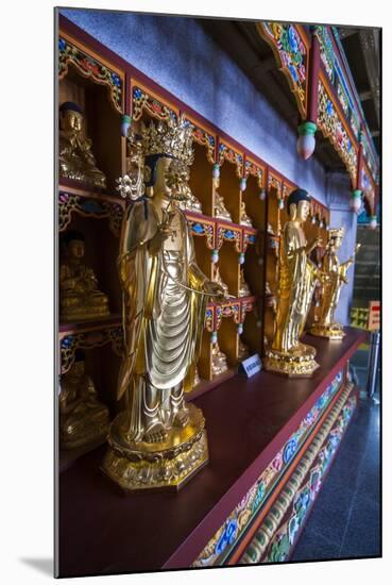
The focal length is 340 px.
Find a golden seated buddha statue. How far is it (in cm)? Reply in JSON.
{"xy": [81, 408], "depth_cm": 116.6}
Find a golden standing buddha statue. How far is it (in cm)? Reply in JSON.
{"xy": [159, 324], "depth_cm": 100.6}
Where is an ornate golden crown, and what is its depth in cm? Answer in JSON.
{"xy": [169, 138], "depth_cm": 100.1}
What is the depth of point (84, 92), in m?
1.19
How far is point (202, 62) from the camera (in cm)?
149.5
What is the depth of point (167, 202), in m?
1.06
